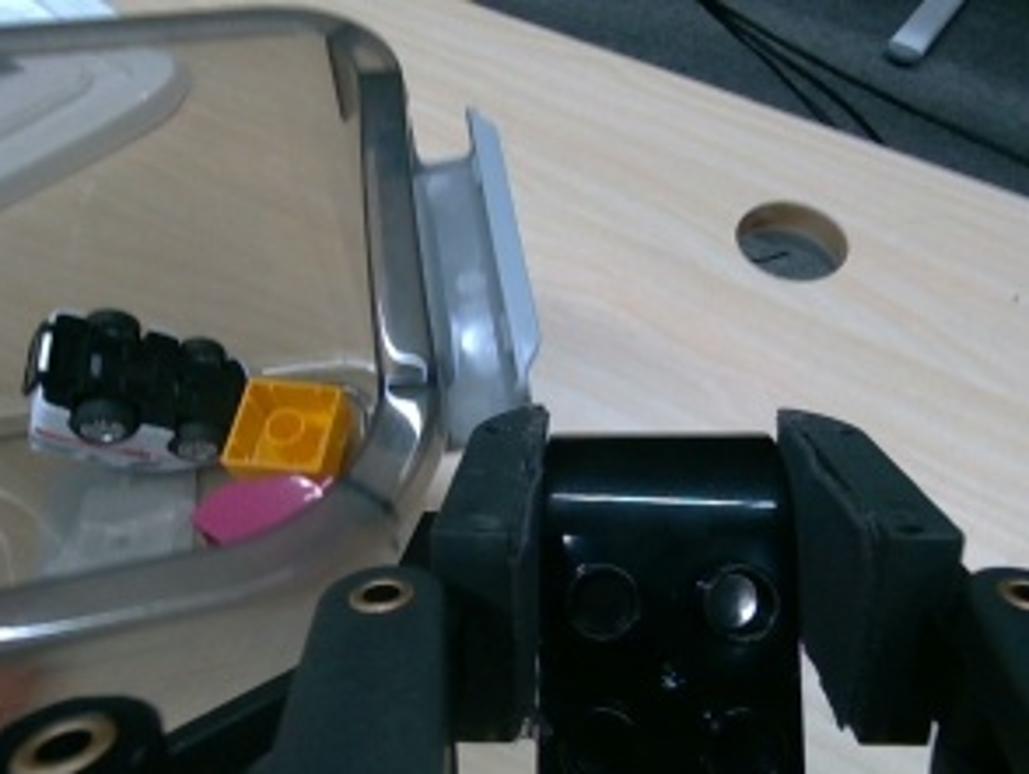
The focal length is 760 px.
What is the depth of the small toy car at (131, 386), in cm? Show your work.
Physical size ≈ 4.6 cm
Edge pixels: (110, 465), (147, 329)
Apparent size = √((147 − 110)² + (465 − 329)²) = 141 px
Depth = focal length × physical size ÷ apparent size = 760 × 4.6 ÷ 141 = 24.8 cm
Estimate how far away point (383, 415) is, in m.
0.131
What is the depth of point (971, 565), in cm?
25.7
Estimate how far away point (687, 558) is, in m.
0.087
